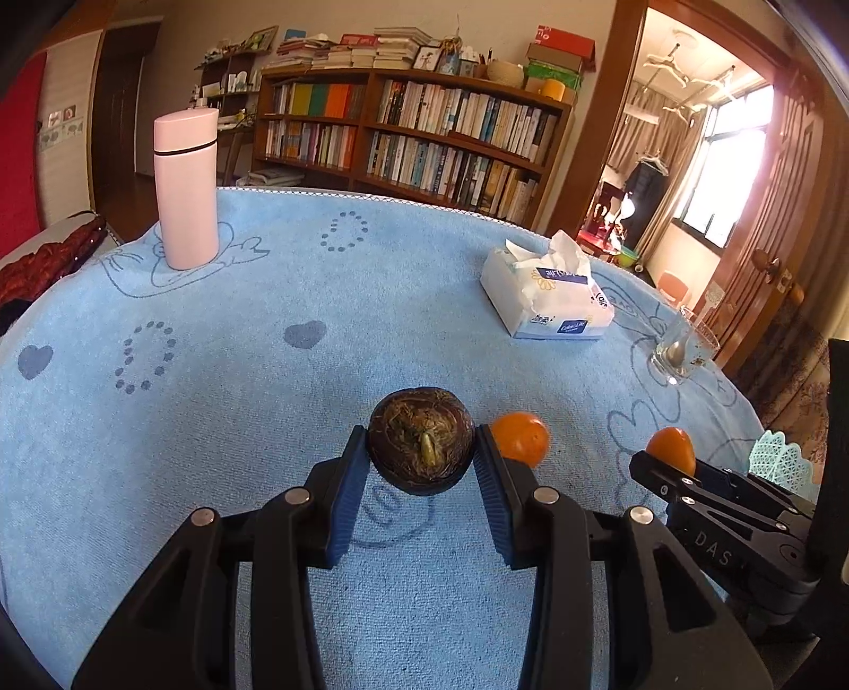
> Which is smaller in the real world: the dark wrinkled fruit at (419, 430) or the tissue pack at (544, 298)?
The dark wrinkled fruit
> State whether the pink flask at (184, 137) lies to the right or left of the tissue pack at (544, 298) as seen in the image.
Left
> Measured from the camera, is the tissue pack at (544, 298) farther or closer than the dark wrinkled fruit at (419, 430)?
Farther
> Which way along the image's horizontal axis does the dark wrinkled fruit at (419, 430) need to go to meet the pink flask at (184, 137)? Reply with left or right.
Left
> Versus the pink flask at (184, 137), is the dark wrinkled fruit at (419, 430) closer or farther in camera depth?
Closer
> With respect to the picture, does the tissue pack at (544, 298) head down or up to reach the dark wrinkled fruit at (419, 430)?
Down
